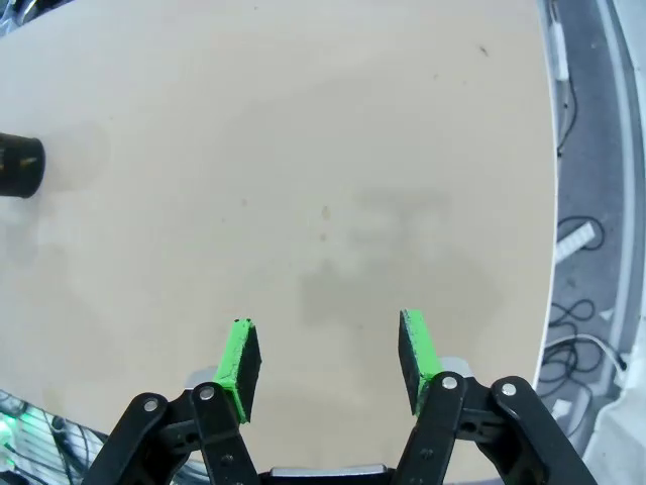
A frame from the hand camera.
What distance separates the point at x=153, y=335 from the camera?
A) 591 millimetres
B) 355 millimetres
B
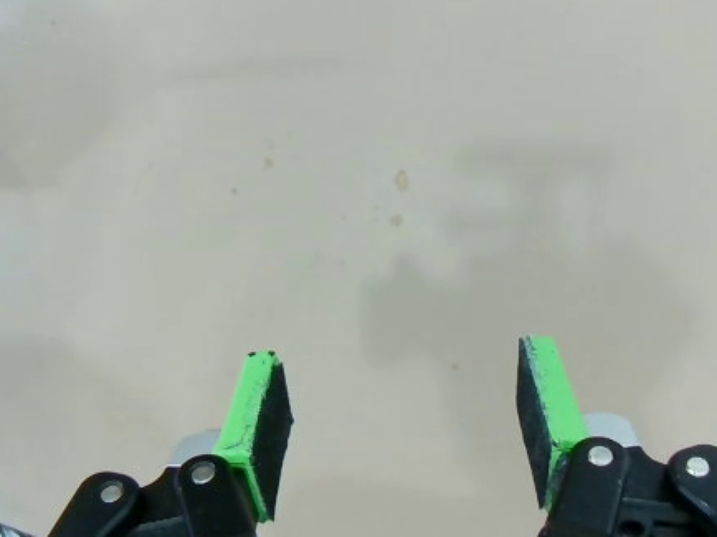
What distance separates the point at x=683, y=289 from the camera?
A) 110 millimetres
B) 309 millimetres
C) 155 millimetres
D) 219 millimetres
B
